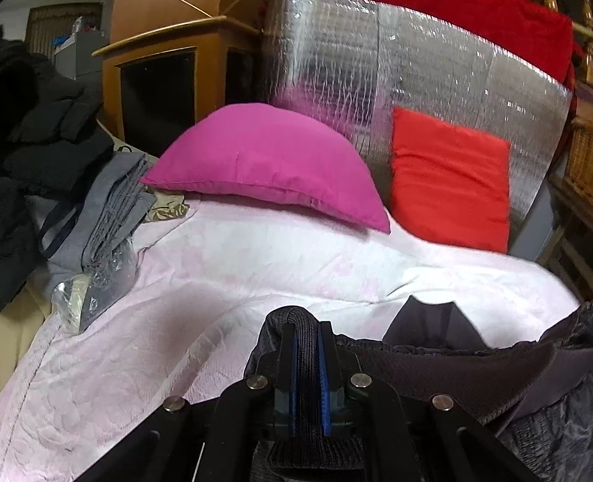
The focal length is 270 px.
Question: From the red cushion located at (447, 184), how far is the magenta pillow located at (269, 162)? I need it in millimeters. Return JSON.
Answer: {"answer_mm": 471}

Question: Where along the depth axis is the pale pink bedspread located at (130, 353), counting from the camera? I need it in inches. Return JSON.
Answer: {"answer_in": 10.6}

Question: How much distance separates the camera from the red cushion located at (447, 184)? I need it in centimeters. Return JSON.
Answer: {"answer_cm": 58.1}

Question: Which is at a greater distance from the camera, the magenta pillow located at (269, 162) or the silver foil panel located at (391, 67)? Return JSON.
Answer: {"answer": "silver foil panel"}

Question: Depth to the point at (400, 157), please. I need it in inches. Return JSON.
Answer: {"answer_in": 24.7}

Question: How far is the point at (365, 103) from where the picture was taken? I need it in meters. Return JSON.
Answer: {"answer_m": 0.651}

